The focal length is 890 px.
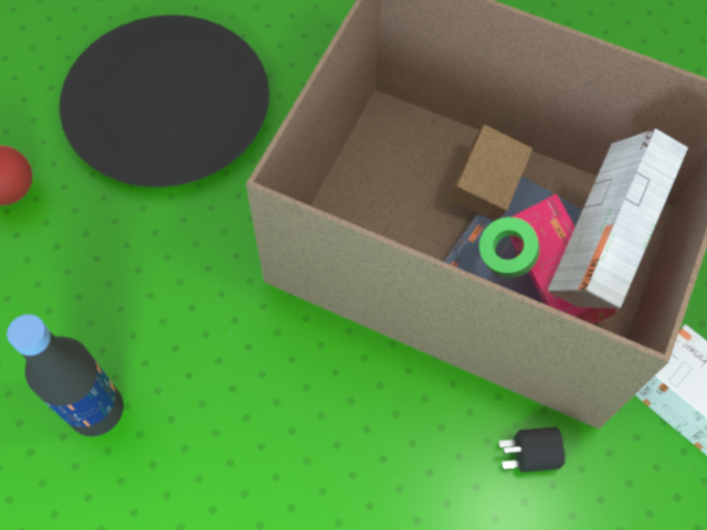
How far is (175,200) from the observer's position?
3.446 ft

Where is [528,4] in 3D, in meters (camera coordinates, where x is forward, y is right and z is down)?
(1.185, 0.234, -0.348)

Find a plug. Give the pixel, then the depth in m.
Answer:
[535, 449], 0.892 m

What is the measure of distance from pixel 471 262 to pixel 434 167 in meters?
0.148

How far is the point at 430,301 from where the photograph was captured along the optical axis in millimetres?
852

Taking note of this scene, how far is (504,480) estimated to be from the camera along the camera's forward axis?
3.008 feet

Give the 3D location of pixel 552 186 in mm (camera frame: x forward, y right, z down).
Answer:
(1064, 239, -95)

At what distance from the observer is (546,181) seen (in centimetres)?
106.6

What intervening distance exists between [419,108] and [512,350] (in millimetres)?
377

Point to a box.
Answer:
(491,173)

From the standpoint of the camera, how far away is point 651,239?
1035 mm

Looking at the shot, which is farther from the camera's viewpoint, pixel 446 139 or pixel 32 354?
pixel 446 139

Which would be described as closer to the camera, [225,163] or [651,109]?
[651,109]

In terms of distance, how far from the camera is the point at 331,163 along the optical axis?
106.3 centimetres

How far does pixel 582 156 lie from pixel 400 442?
1.323 feet

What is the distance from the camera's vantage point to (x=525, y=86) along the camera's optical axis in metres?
0.988

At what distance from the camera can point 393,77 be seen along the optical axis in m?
1.081

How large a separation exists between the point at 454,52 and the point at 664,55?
335 millimetres

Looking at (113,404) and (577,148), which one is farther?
(577,148)
